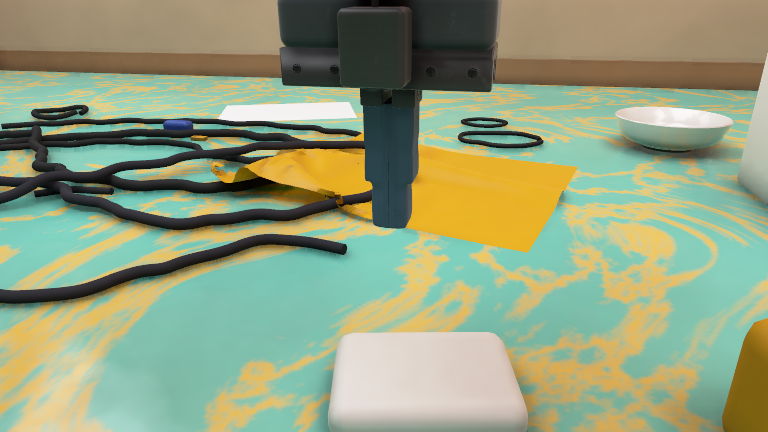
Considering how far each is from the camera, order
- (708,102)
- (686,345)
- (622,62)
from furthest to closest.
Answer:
(622,62) → (708,102) → (686,345)

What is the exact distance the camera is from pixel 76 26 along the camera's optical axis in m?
2.057

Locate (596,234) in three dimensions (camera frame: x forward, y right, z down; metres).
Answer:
(0.618, 0.243, 0.021)

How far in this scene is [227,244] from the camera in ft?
1.869

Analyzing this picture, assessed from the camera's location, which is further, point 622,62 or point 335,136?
point 622,62

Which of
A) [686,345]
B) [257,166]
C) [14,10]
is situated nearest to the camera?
[686,345]

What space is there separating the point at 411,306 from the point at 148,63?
1.925 meters

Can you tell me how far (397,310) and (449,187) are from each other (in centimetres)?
34.3

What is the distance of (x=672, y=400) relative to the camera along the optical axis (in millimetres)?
360

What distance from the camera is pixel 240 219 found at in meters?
0.649

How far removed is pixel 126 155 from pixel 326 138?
1.188 ft

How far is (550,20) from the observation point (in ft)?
5.457

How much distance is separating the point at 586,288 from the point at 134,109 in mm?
1242

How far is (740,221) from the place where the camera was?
652 millimetres

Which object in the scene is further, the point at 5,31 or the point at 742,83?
the point at 5,31

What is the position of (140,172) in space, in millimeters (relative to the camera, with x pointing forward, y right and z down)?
(856, -386, -69)

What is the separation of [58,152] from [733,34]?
1.755 metres

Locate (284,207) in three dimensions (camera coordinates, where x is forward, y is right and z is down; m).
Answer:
(0.705, -0.130, -0.011)

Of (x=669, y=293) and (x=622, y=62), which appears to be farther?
(x=622, y=62)

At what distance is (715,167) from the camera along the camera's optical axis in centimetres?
86.4

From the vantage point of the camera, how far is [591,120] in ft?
3.972

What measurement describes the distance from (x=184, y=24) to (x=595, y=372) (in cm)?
196.4

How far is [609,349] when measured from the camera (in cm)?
41.3
